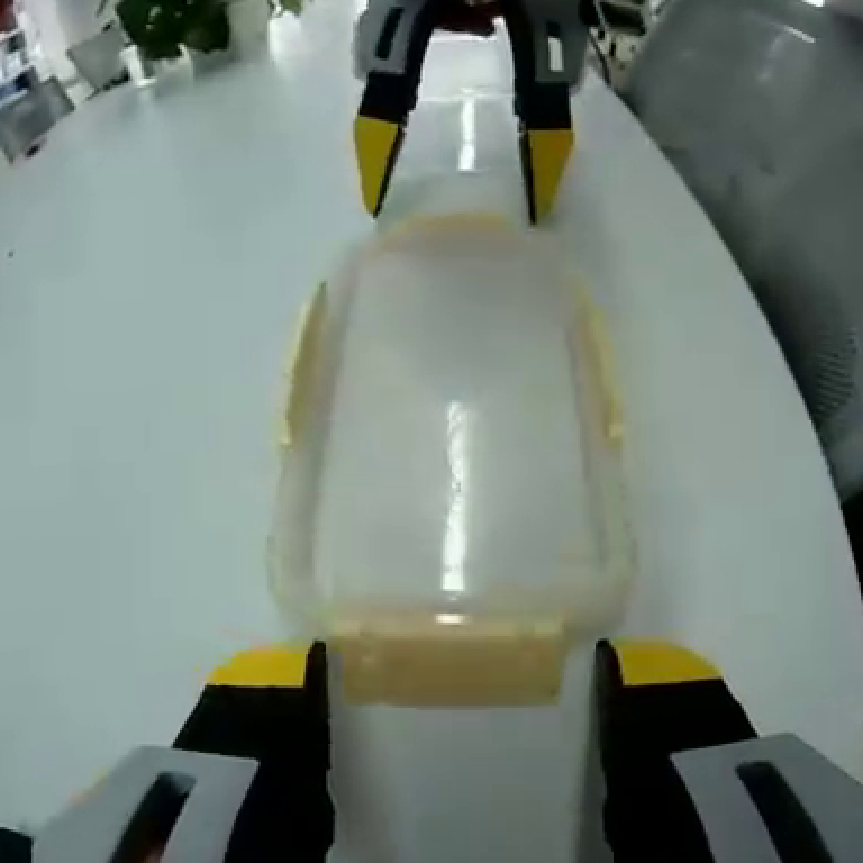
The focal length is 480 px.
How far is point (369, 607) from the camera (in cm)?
13.3
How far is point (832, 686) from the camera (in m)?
0.107
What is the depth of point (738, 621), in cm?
12.5
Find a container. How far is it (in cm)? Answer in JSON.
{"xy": [455, 538], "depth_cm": 14.4}
